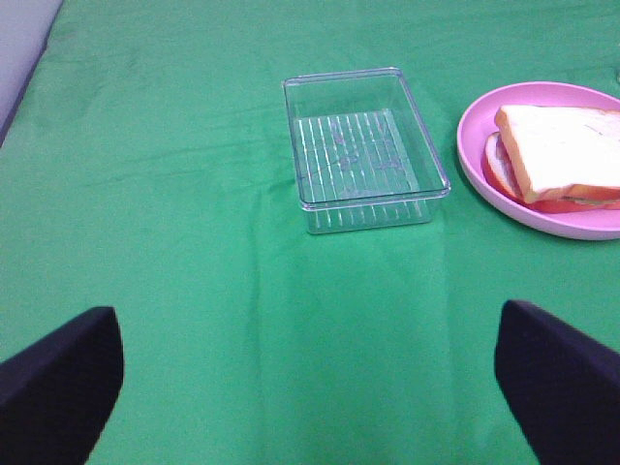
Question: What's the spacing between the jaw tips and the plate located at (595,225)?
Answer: 41.1 cm.

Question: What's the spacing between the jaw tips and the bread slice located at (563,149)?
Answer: 44.5 cm.

